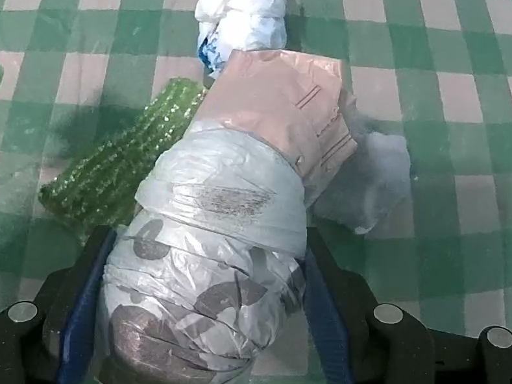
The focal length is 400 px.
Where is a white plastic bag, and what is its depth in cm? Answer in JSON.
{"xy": [242, 7], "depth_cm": 19.7}
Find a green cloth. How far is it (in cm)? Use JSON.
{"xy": [469, 42], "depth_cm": 22.9}
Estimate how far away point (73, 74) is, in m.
0.236
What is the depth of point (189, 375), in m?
0.080
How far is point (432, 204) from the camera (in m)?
0.197
